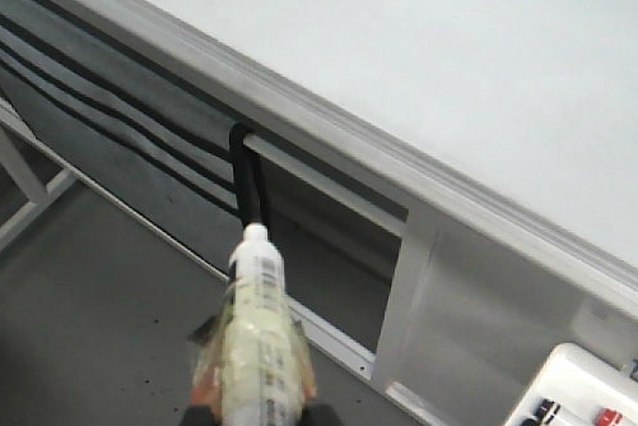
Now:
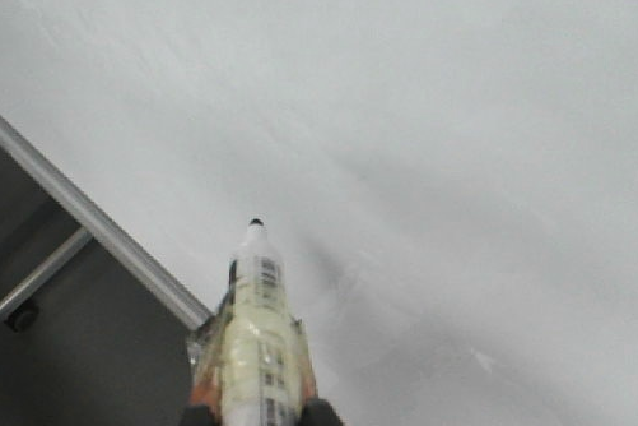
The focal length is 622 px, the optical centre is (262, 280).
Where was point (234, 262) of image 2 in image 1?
moved
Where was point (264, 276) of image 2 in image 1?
moved
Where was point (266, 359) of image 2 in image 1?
moved
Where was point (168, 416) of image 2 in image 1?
[123, 388]
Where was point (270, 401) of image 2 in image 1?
moved
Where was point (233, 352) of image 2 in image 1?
moved
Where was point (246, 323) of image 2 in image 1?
moved
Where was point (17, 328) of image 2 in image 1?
out of view
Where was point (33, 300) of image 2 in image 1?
out of view
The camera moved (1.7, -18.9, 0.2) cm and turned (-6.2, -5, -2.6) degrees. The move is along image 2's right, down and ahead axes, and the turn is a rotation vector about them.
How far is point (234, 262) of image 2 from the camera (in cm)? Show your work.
Same point in image 1: it moved, so can't triangulate
Depth by eye ~ 14.6 cm
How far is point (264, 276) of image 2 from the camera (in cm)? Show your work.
Same point in image 1: it moved, so can't triangulate
Depth by eye ~ 13.7 cm
